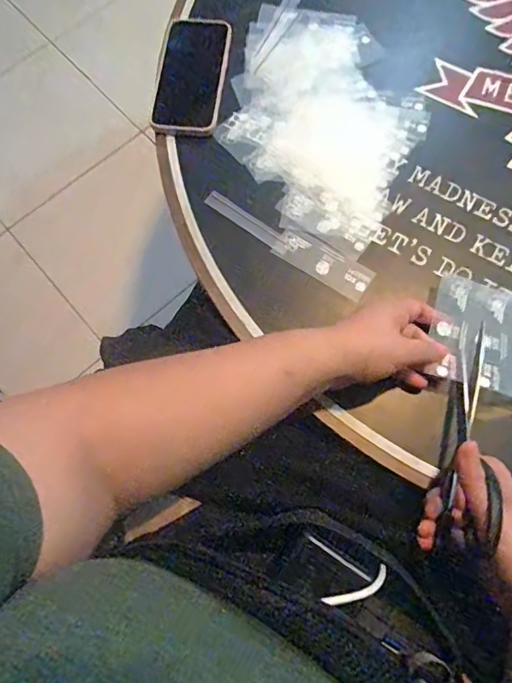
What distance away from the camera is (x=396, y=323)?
0.427 metres

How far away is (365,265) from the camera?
50.1cm

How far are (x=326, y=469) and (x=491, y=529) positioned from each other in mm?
135

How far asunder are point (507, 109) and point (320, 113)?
20.7cm

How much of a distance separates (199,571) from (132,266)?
932 millimetres

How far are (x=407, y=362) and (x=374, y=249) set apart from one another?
0.135 meters

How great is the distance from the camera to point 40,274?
3.728 ft

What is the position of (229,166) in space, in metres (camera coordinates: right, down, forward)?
(-0.028, -0.188, 0.535)

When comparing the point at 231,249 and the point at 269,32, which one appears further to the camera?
the point at 269,32

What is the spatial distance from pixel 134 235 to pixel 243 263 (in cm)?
73.4

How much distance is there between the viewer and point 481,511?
343mm

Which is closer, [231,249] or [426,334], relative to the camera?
[426,334]

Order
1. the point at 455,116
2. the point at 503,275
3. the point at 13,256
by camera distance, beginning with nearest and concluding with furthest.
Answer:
the point at 503,275 → the point at 455,116 → the point at 13,256

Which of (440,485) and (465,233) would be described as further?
(465,233)

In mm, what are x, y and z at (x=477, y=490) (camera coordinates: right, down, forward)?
(155, 104, 346)

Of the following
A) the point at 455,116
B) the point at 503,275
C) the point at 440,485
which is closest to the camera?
the point at 440,485

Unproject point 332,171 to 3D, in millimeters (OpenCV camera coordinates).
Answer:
(83, -183, 534)

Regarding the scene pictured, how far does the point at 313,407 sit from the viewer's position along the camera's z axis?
455 mm

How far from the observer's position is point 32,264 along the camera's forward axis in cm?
114.7

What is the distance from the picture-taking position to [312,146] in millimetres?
546

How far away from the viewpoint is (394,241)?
506 millimetres

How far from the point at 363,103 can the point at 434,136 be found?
0.087 m

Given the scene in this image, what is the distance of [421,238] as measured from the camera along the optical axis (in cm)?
50.6
